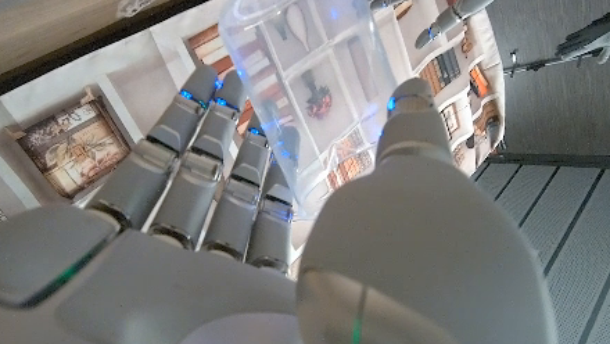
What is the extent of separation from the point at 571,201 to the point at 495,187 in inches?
15.56

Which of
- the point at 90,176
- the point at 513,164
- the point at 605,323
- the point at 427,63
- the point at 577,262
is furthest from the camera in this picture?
the point at 513,164

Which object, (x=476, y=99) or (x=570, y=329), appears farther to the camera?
(x=570, y=329)

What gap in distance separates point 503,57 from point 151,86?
2.154 meters

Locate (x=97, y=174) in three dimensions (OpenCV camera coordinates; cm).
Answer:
(-36.8, 0.3, 51.0)

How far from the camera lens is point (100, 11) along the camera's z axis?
1.394 ft

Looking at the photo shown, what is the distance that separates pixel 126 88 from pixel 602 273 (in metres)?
1.952

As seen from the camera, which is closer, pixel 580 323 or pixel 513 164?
pixel 580 323

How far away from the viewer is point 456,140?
3.680 ft

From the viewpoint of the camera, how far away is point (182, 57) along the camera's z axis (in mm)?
562

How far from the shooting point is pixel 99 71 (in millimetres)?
491

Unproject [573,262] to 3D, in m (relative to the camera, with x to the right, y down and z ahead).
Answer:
(1.242, 0.394, 1.568)

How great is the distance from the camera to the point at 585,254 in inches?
62.16

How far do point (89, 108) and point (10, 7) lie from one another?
22.4 cm

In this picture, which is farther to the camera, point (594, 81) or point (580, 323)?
point (594, 81)

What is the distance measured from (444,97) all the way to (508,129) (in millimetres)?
1479

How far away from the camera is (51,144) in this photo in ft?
1.519

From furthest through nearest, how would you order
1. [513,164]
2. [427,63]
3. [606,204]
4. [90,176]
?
[513,164], [606,204], [427,63], [90,176]

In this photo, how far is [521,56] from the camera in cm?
195.8

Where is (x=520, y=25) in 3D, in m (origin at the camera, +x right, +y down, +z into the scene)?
(1.205, -0.766, 1.886)

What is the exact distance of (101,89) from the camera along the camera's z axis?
19.59 inches

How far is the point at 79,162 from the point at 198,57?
10.95 inches

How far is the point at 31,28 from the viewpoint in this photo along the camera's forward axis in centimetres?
35.0
